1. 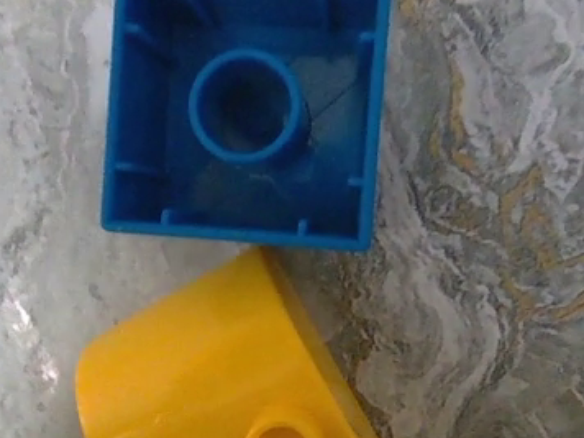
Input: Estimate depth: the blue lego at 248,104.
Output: 8.7 cm.
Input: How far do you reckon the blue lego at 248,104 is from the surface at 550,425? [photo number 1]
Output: 6.3 cm.
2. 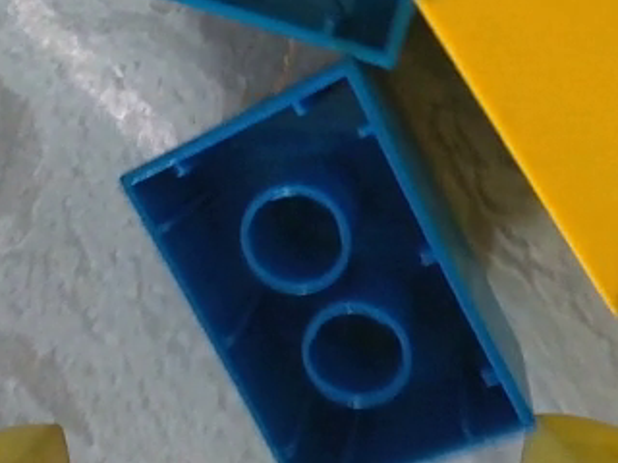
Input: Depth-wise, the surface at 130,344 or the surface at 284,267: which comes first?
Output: The surface at 284,267.
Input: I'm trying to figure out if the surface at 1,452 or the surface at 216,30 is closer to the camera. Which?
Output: The surface at 1,452.
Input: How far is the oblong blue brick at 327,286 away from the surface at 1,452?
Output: 4.2 cm.
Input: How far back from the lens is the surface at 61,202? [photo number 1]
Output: 10.0 cm.
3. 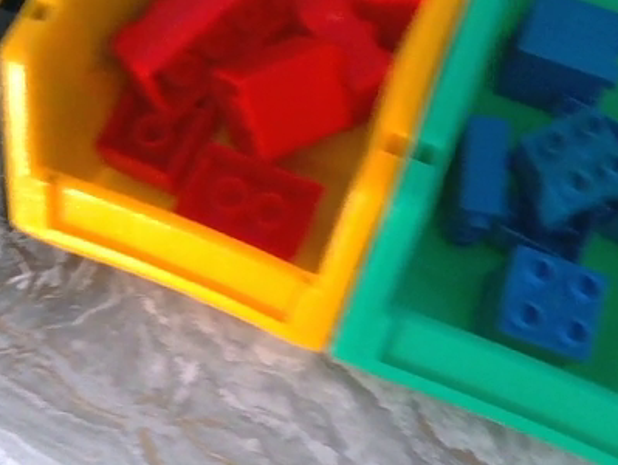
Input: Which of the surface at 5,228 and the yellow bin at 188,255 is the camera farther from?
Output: The surface at 5,228.
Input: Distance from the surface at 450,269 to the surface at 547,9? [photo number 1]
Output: 3.9 cm.
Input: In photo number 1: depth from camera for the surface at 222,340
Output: 7.9 cm.
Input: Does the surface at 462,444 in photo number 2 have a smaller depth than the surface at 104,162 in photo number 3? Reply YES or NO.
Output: YES.
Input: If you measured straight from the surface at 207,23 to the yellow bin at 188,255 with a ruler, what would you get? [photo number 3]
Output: 7.9 cm.
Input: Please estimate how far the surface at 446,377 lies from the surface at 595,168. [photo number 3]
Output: 9.0 cm.
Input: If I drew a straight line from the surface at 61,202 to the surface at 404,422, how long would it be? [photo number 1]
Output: 6.3 cm.
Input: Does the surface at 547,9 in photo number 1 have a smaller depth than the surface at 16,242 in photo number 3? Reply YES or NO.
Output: YES.
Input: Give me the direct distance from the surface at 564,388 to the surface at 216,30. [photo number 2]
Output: 7.2 cm.
